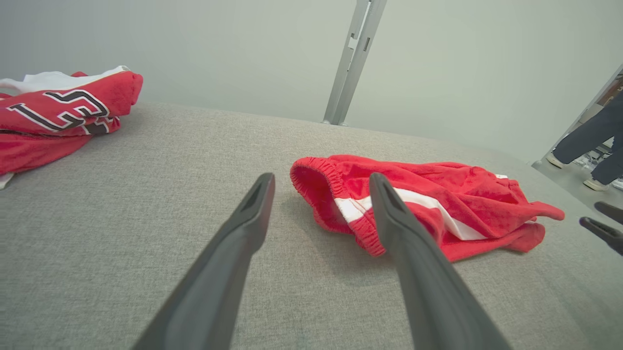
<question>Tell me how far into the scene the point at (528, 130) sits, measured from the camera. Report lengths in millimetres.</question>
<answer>973 mm or so.</answer>
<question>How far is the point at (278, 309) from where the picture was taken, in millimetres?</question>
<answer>170 mm.</answer>
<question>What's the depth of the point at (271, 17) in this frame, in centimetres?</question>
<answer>Roughly 57.2 cm.</answer>
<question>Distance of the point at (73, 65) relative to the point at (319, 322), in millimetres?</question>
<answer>Close to 775 mm.</answer>
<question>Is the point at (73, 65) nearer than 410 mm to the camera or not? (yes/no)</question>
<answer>No.</answer>
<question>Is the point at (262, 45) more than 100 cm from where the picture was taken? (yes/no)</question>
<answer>No.</answer>
